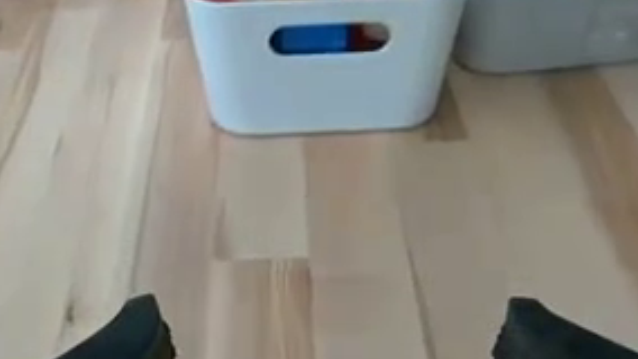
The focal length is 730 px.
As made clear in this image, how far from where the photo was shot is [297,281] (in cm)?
31.5

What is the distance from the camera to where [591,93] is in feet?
1.395

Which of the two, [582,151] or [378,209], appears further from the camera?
[582,151]

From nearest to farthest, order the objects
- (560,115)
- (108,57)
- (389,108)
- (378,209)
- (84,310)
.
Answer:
(84,310) < (378,209) < (389,108) < (560,115) < (108,57)

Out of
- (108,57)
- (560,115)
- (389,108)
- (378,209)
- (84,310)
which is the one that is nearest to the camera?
(84,310)

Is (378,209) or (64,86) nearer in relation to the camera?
(378,209)

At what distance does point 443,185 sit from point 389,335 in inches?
3.85

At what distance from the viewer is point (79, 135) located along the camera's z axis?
0.389 meters

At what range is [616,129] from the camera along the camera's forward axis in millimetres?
400

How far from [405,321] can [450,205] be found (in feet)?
0.248

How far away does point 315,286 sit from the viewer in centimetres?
31.3

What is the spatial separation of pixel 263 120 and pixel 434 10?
0.098 metres

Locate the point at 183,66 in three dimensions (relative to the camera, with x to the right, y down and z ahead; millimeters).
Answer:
(-84, -69, 441)

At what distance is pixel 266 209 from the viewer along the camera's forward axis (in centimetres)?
34.8

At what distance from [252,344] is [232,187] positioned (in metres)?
0.096

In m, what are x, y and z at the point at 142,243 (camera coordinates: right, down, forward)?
(-0.082, 0.029, 0.329)

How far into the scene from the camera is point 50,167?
0.369m

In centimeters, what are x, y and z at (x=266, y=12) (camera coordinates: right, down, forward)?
(-2.5, -7.6, 33.2)

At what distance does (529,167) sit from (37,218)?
0.245 meters

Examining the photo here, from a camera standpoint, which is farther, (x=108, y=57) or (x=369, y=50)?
(x=108, y=57)

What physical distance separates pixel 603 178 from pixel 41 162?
0.285 m

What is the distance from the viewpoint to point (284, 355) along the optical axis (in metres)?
0.285

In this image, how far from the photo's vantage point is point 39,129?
1.286 ft
